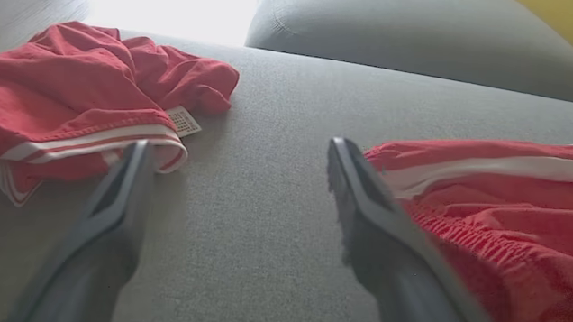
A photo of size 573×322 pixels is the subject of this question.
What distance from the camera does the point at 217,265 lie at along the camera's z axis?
0.24 meters

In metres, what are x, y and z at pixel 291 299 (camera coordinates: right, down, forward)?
(0.002, 0.069, 0.231)

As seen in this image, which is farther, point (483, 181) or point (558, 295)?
point (483, 181)

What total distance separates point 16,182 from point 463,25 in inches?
26.67

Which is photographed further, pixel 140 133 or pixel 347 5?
pixel 347 5

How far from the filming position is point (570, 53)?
0.75 metres

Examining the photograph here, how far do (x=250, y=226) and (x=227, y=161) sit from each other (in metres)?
0.06

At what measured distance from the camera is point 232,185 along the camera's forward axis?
0.28m

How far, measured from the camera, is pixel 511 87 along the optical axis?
26.89 inches

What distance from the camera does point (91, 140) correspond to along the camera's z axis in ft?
0.81

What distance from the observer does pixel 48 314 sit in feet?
0.21

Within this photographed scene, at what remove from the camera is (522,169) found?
0.28 meters

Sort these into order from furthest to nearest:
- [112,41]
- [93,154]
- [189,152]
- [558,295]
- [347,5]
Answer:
[347,5]
[112,41]
[189,152]
[93,154]
[558,295]

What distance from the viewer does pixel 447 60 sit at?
2.175ft

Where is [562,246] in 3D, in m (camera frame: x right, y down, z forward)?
(0.135, 0.041, 0.234)

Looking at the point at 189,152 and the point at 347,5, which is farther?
the point at 347,5

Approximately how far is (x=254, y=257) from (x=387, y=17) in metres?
0.54

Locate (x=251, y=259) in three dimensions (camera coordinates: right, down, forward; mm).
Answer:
(-19, 52, 243)

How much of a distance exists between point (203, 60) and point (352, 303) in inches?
8.35

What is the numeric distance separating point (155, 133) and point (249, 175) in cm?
6.7

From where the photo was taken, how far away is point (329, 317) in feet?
0.75

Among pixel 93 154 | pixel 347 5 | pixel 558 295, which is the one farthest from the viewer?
pixel 347 5

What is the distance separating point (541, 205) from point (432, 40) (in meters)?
0.44
